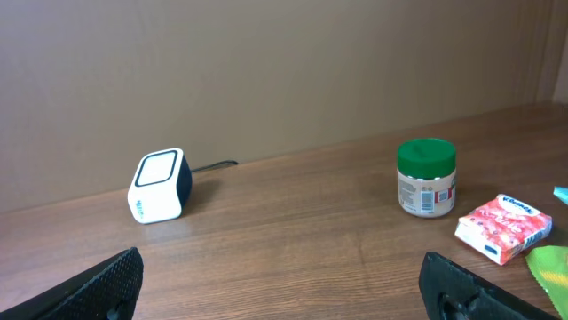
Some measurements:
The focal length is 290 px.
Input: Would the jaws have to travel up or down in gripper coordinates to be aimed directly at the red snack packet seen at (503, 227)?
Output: down
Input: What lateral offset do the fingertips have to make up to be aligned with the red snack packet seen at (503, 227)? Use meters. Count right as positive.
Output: 0.225
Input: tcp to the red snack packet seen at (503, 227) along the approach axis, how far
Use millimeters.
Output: 165
